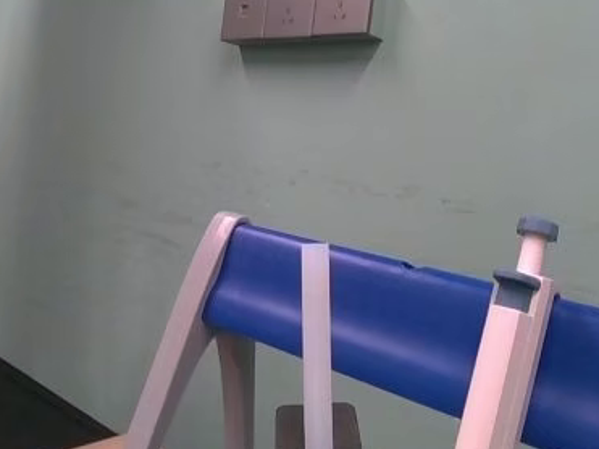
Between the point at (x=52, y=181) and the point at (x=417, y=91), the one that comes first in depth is the point at (x=417, y=91).
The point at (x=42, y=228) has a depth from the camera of 132.7 cm.
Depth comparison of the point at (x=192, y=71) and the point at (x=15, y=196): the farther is the point at (x=15, y=196).
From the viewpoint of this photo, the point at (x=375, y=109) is 80.9 cm away.
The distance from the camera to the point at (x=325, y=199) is 85.5 cm.
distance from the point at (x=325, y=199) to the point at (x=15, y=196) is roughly 87.0 cm
